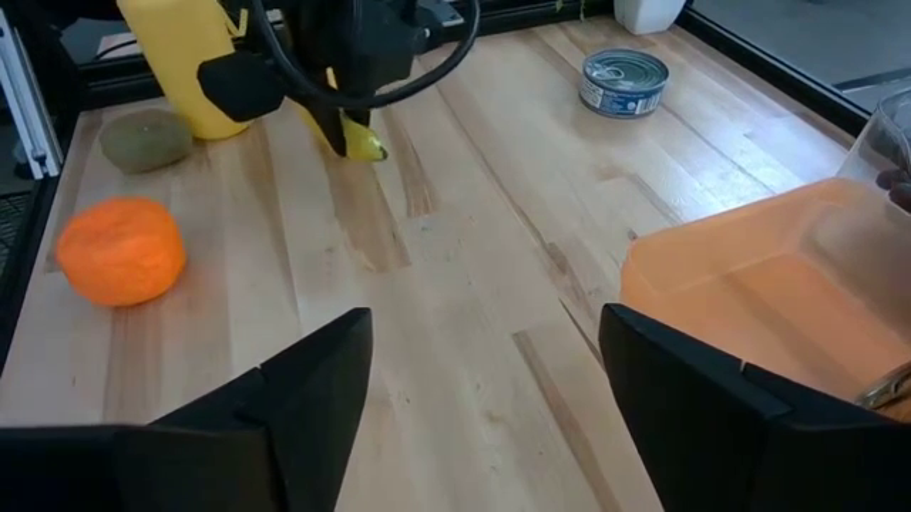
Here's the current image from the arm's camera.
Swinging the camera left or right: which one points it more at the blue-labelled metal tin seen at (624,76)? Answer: right
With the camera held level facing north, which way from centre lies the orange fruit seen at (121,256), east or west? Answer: west
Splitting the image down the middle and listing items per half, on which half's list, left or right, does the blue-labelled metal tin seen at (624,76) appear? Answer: right
